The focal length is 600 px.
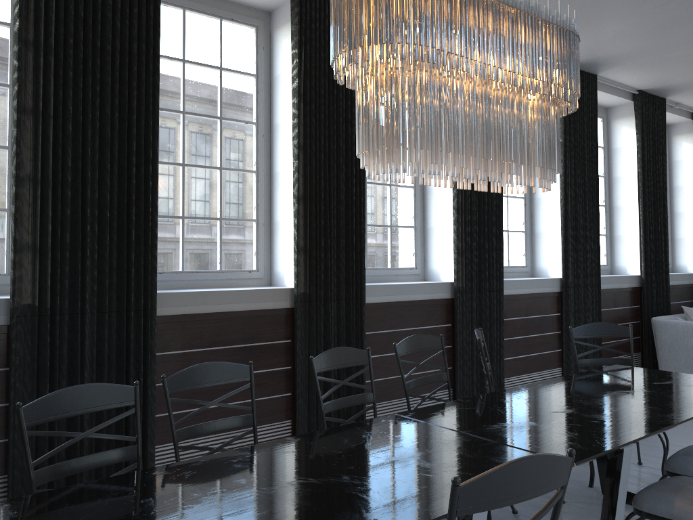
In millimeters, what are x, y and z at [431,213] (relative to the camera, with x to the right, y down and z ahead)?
(731, -192, 5160)

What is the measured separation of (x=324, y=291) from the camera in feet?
13.3

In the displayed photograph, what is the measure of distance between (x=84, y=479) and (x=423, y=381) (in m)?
1.87

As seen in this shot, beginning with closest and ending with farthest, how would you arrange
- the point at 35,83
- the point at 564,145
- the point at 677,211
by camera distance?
the point at 35,83 → the point at 564,145 → the point at 677,211

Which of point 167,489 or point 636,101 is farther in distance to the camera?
point 636,101

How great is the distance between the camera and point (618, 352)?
4.06 meters

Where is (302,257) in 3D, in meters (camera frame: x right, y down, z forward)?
(-0.29, 0.14, 3.98)

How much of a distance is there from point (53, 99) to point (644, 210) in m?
6.10

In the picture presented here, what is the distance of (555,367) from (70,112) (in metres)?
4.72

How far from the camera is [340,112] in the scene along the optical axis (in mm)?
4174

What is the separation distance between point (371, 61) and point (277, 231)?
7.46 feet

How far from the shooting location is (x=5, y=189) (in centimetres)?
331

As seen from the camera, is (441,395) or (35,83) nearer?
(35,83)

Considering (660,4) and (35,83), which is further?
(660,4)

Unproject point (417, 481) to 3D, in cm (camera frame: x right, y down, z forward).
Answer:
(22, 76, 186)

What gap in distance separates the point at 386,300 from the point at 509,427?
2.08 metres

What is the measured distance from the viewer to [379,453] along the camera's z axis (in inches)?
84.1

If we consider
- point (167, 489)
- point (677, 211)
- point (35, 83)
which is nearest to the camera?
point (167, 489)

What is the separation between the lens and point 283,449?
7.17 ft

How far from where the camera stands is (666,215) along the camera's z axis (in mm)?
7060

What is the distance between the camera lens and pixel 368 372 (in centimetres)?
435

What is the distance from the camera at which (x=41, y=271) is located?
302cm

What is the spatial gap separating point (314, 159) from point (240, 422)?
6.44 feet
